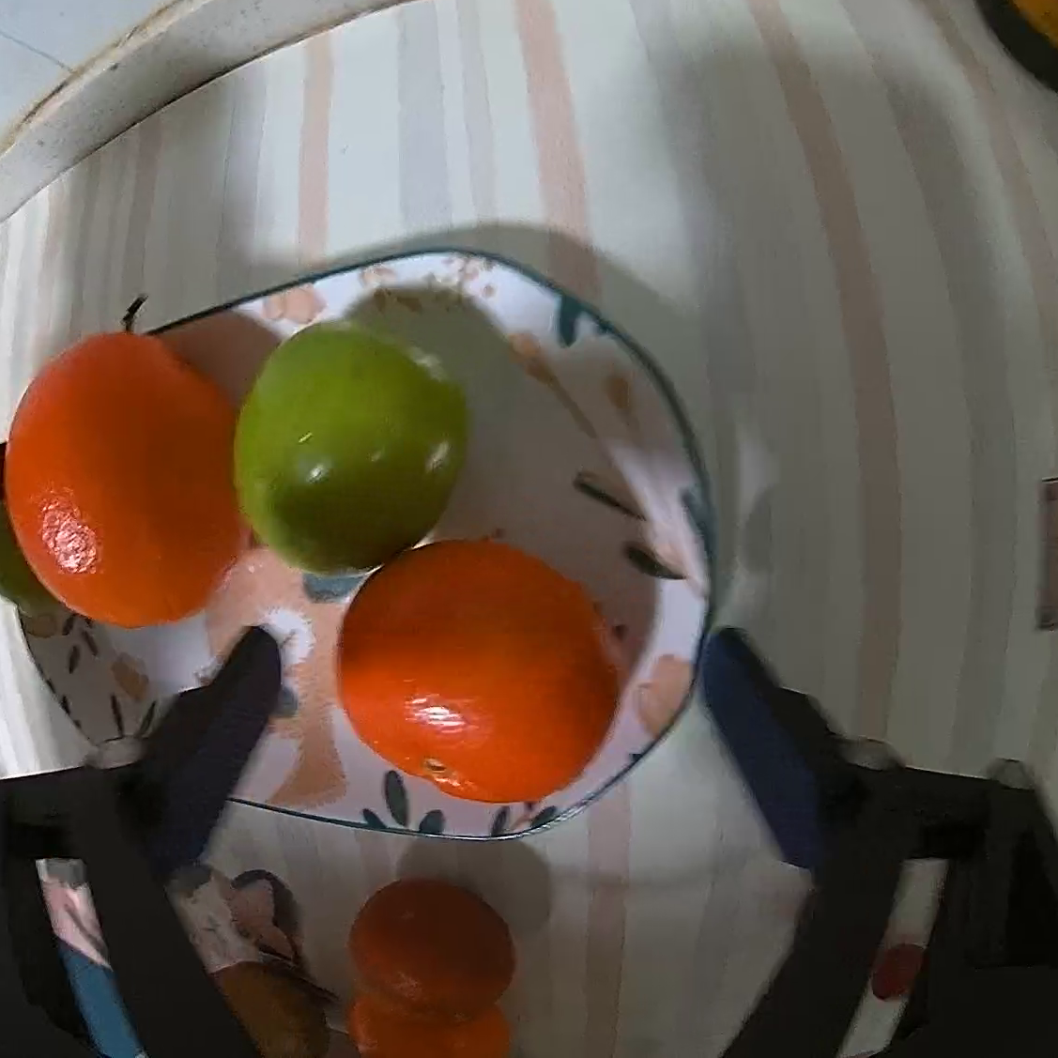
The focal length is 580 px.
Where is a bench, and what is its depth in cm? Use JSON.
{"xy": [822, 214], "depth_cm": 13.4}
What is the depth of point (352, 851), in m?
0.179
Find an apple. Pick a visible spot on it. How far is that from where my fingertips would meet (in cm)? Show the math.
Where the fingertips would meet: pixel (494, 634), depth ≈ 12.9 cm
Apple: pixel (348, 444), depth ≈ 10.9 cm
Ahead = object depth - fingertip depth = 10.9 - 12.9 = -2.0 cm
Right of the fingertips ≈ -2.8 cm
Down from the fingertips ≈ -4.2 cm
Straight-line distance = √(ahead² + right² + down²) = √((-2.0)² + (-2.8)² + (-4.2)²) = 5.4 cm
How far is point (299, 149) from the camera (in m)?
0.177
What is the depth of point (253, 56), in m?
0.184
